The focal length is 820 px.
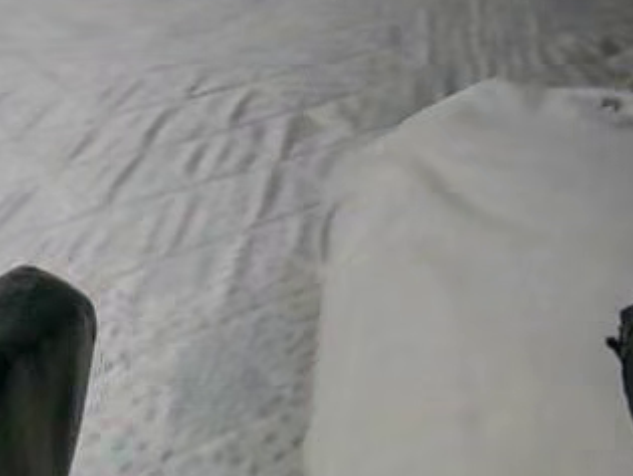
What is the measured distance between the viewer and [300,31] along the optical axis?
3.598 ft

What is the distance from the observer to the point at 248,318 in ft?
1.927

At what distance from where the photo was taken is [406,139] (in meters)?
0.550

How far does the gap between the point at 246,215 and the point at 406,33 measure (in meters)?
0.478

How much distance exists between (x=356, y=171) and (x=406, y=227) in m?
0.142

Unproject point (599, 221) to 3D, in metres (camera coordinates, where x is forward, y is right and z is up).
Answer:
(0.390, 0.133, 0.007)

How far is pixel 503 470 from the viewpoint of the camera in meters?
0.284

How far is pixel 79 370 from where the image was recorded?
0.312 feet

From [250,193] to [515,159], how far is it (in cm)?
32.1

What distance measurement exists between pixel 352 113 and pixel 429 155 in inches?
15.24

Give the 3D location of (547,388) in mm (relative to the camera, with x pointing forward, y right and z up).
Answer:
(308, 87, -57)

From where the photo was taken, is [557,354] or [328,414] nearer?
[557,354]

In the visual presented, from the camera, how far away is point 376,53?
1020mm

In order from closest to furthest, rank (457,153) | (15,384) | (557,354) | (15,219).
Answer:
(15,384) → (557,354) → (457,153) → (15,219)

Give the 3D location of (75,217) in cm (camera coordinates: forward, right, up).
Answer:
(70.7, -20.9, 1.7)

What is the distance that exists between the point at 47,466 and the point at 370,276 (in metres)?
0.338

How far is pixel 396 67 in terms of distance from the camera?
0.981m

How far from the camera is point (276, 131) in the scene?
844 mm

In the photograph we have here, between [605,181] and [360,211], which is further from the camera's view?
[360,211]

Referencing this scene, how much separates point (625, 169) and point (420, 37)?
655 mm

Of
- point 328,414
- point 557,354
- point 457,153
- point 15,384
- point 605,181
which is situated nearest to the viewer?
point 15,384

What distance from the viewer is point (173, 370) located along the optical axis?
21.22 inches

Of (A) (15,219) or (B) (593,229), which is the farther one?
(A) (15,219)
